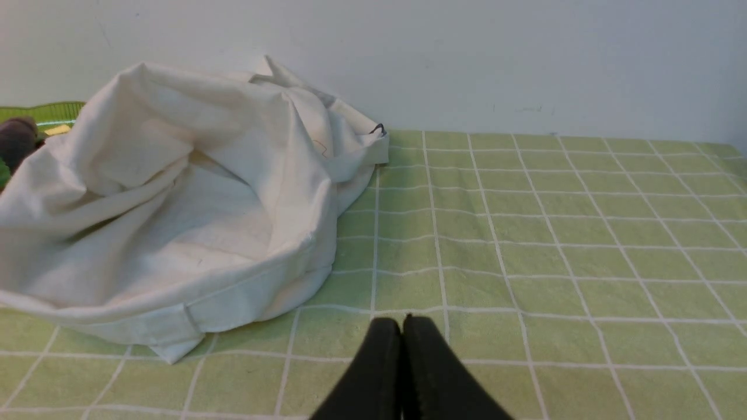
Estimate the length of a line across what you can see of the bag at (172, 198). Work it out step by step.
Real span ≈ 17.8 cm
Edges: (50, 137), (327, 277)
Span in the image = √((327 − 50)² + (277 − 137)²) = 310 px
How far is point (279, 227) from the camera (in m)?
0.350
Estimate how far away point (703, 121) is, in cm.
52.2
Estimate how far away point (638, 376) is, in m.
0.095
